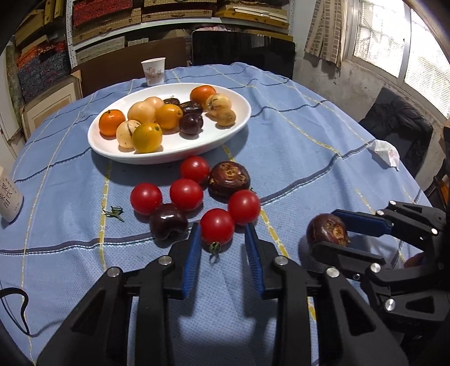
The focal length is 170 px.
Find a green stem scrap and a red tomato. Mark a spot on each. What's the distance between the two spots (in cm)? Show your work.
Green stem scrap: pixel (113, 212), depth ≈ 15.2 cm
Red tomato: pixel (217, 227), depth ≈ 12.1 cm
Difference across the image ≈ 10.9 cm
Depth difference = 15.2 - 12.1 = 3.1 cm
Straight-line distance = sqrt(difference across the image^2 + depth difference^2) = sqrt(10.9^2 + 3.1^2) = 11.3 cm
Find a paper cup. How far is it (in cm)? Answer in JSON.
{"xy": [153, 71], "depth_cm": 38.8}
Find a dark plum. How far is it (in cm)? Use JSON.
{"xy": [168, 221], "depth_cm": 13.0}
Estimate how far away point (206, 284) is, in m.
0.12
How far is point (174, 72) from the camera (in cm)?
51.6
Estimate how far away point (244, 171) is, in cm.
17.3
